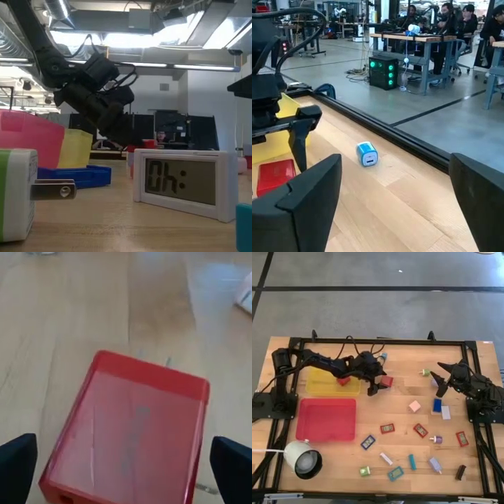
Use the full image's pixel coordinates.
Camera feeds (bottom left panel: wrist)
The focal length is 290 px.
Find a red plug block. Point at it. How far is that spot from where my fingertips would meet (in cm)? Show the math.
Where the fingertips would meet: pixel (122, 447), depth ≈ 11.0 cm
Red plug block: pixel (129, 448), depth ≈ 9.1 cm
Ahead = object depth - fingertip depth = 9.1 - 11.0 = -1.9 cm
Right of the fingertips ≈ 0.1 cm
Down from the fingertips ≈ -0.3 cm
Total distance = √(ahead² + right² + down²) = √((-1.9)² + 0.1² + (-0.3)²) = 1.9 cm
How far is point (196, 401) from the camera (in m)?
0.101
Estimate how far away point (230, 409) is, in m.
0.164
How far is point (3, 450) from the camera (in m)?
0.089
